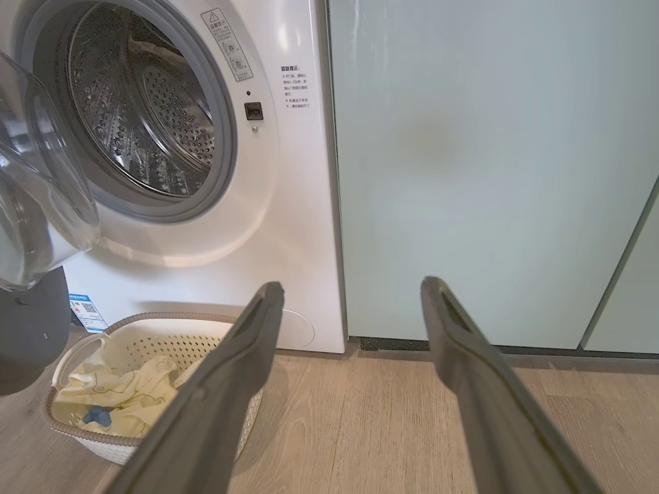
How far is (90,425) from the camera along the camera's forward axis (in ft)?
1.710

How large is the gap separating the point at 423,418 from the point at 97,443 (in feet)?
1.592

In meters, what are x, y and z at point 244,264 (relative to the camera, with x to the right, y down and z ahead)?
(-0.141, 0.030, 0.586)

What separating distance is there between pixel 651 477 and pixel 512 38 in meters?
0.648

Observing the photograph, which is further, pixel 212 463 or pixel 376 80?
pixel 376 80

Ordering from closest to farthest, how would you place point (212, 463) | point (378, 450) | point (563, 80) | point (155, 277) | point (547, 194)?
1. point (212, 463)
2. point (563, 80)
3. point (547, 194)
4. point (378, 450)
5. point (155, 277)

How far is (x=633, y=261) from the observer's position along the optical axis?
0.453 metres

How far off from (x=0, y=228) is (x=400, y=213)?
452mm

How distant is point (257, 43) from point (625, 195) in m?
0.498

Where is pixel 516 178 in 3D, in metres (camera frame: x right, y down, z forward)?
(0.243, -0.090, 0.422)

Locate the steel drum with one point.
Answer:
(143, 109)

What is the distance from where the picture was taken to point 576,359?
639 mm

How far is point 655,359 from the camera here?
0.566 m

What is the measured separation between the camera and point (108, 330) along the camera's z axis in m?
0.611

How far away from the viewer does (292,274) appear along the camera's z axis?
1.902 feet

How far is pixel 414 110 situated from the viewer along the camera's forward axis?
40.2cm

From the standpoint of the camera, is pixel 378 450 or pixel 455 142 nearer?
pixel 455 142

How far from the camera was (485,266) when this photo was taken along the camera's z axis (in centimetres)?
50.2
